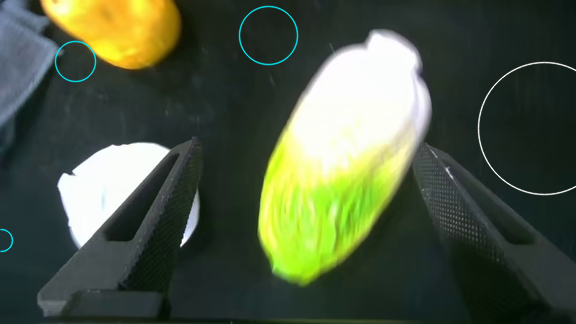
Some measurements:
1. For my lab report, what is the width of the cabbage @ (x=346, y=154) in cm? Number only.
8.6
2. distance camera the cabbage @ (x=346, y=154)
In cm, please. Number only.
17.7
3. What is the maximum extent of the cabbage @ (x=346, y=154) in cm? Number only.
17.3
